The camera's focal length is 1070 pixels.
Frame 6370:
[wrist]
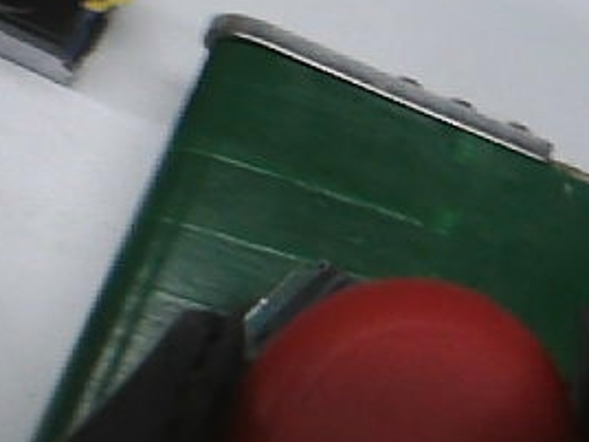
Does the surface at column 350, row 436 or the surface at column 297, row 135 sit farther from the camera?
the surface at column 297, row 135
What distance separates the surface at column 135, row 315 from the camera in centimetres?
about 21.7 centimetres
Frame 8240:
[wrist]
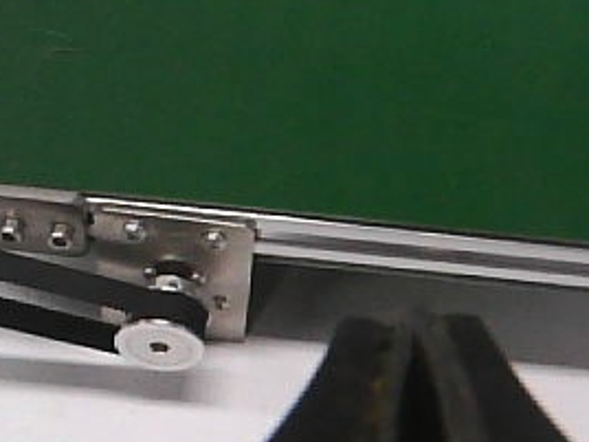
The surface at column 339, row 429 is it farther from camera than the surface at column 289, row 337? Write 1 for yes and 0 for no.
0
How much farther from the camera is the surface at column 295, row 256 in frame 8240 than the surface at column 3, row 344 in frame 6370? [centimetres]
7.3 centimetres
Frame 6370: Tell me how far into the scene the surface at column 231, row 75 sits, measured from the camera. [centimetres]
about 22.9 centimetres
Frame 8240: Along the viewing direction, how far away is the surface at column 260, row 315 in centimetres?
about 39.7 centimetres
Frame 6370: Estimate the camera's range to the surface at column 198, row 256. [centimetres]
about 22.0 centimetres
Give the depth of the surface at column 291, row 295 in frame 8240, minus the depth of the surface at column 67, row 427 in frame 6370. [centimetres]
19.0 centimetres
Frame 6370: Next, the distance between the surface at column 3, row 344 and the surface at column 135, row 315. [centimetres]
about 7.4 centimetres
